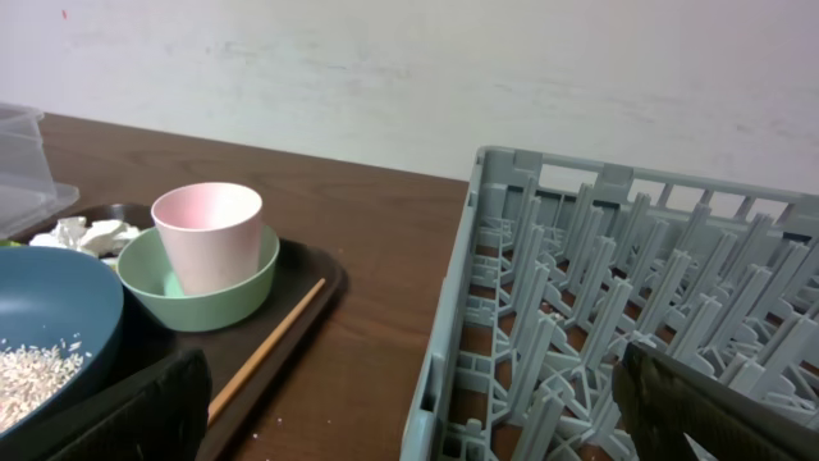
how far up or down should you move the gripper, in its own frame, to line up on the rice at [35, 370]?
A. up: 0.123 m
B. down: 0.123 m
B. down: 0.123 m
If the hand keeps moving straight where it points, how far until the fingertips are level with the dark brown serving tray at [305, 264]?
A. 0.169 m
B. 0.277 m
B. 0.277 m
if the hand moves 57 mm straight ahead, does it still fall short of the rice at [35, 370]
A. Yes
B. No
A. Yes
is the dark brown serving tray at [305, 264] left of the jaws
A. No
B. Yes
B. Yes
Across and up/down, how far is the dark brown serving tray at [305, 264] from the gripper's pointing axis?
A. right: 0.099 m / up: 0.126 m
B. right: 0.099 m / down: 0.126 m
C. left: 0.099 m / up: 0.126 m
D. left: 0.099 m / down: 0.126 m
D. left: 0.099 m / down: 0.126 m
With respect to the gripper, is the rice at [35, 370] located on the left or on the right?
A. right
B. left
B. left
